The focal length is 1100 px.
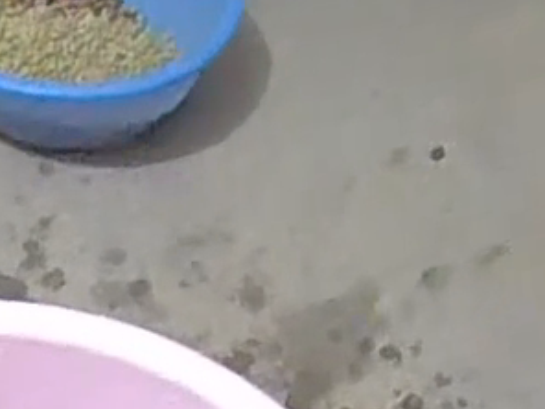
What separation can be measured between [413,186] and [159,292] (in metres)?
0.287

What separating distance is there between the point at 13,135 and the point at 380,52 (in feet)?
1.396

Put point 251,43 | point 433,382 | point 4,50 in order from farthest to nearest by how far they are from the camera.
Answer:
point 251,43 → point 4,50 → point 433,382

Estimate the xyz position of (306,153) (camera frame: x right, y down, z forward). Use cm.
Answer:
(3.5, -5.4, 118.2)

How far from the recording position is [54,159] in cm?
112.1

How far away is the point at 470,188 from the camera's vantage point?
44.30 inches

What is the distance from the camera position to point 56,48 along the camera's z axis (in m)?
1.119

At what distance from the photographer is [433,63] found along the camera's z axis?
1241 mm

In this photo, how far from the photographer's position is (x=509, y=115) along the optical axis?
1.188m

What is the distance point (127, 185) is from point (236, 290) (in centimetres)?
17.1

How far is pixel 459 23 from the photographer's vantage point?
4.217ft

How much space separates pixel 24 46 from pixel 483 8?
0.533 meters

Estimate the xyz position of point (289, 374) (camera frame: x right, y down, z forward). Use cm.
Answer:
(1.4, 14.7, 97.4)

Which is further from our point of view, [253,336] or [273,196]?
[273,196]

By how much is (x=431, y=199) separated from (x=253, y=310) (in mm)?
226

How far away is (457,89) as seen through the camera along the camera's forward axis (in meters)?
1.215

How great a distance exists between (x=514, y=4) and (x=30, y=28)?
56.1 cm

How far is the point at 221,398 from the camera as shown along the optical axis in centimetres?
73.6

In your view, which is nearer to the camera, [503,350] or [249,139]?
[503,350]

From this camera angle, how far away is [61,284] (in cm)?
101.6

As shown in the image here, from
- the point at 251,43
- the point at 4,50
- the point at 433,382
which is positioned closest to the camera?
the point at 433,382

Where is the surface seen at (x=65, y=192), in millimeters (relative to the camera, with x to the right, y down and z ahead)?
(-207, -12, 1092)

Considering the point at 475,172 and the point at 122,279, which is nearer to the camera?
the point at 122,279
